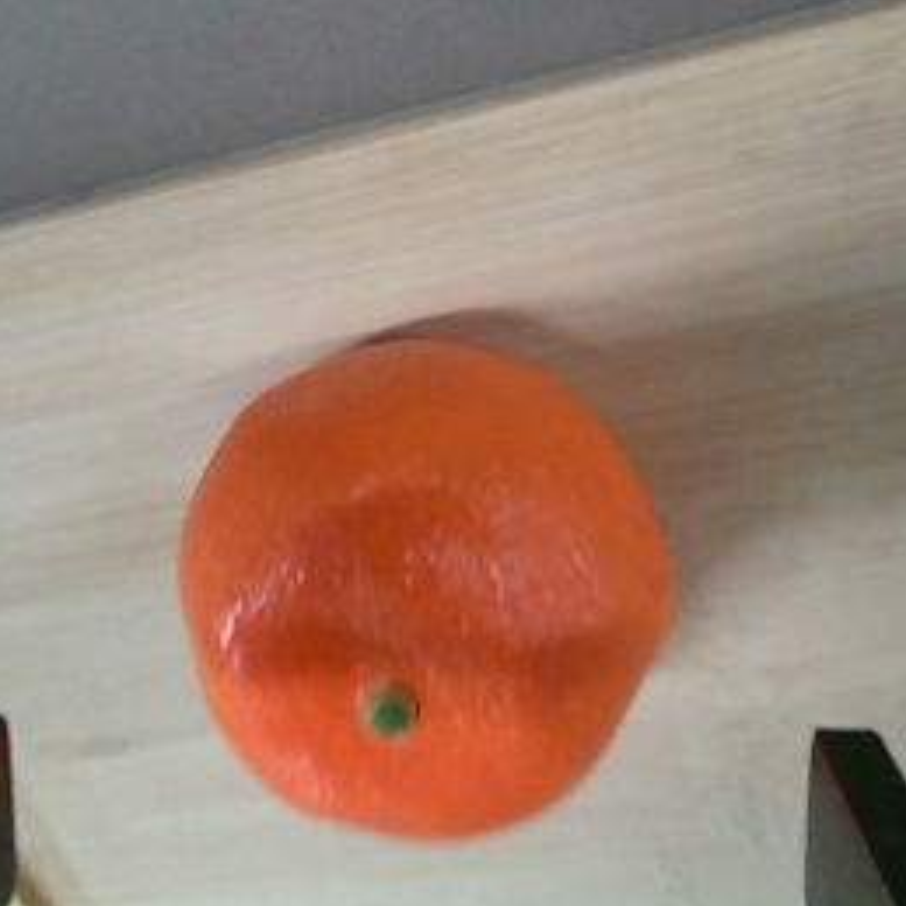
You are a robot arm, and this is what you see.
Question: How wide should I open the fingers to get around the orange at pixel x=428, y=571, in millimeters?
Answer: 70mm

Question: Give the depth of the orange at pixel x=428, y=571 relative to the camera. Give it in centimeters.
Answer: 18cm

